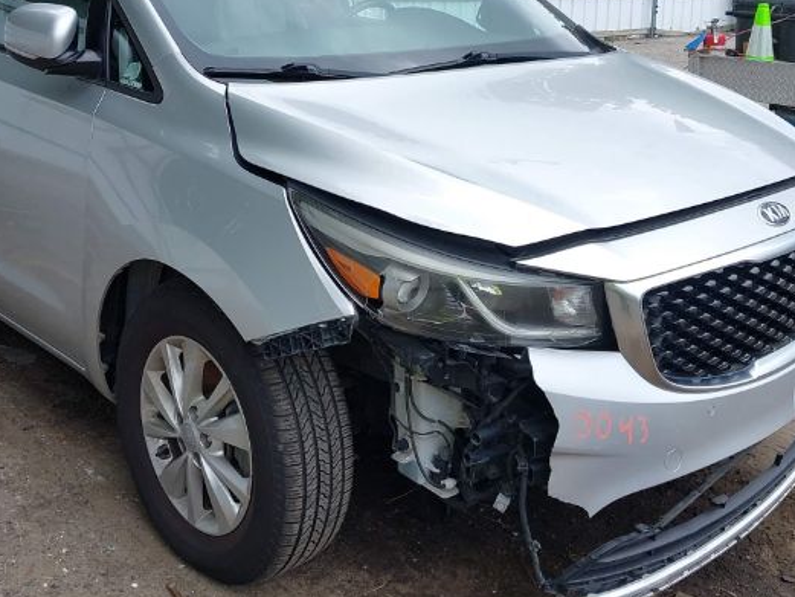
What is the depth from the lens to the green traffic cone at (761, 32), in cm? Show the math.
Opposite edges: (759, 2), (759, 61)
Real span parallel to the image plane ≈ 33.8 cm
Apparent span = 61 - 2 = 59 px
Focal length ≈ 1060 px
Distance = focal length × real span / apparent span = 1060 × 33.8 / 59 = 607.3 cm
